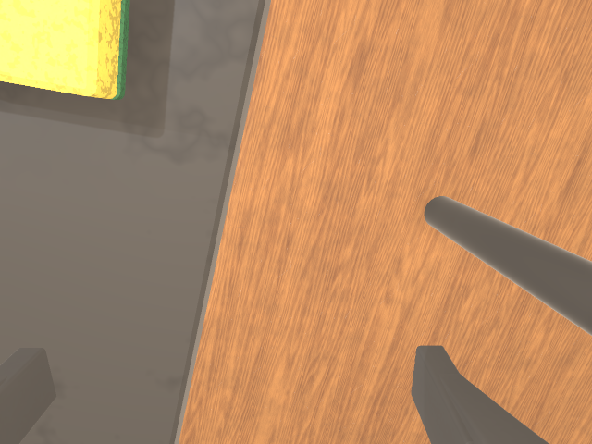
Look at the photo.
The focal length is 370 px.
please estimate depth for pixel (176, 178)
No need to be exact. That's 0.14 m.
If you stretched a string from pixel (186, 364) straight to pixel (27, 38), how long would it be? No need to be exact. Best guess: 0.13 m.
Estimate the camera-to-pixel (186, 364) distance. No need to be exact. 0.16 m from the camera.
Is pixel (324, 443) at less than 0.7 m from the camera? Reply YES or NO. NO
